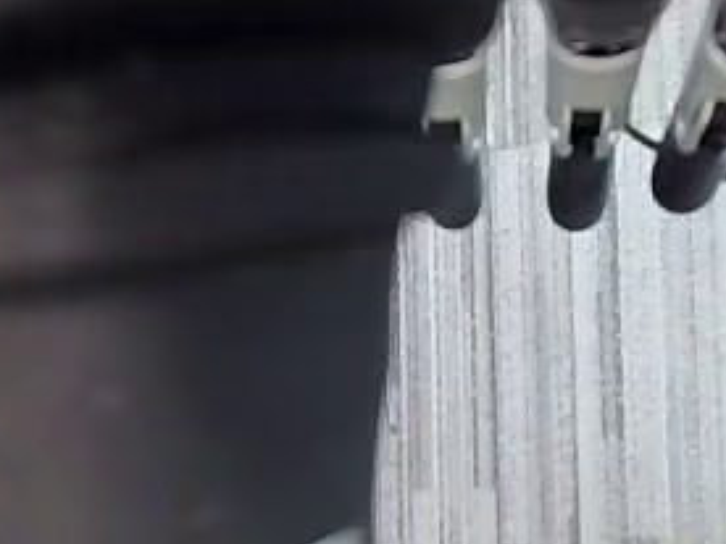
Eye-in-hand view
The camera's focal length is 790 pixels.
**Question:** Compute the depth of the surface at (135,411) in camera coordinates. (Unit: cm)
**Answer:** 6.3

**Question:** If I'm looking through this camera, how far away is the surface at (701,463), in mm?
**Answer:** 513

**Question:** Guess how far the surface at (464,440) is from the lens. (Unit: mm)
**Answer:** 596

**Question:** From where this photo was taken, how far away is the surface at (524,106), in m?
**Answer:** 0.642

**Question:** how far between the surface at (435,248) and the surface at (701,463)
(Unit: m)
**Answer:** 0.265

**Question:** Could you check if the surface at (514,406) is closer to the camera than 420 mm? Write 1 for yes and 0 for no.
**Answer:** 0

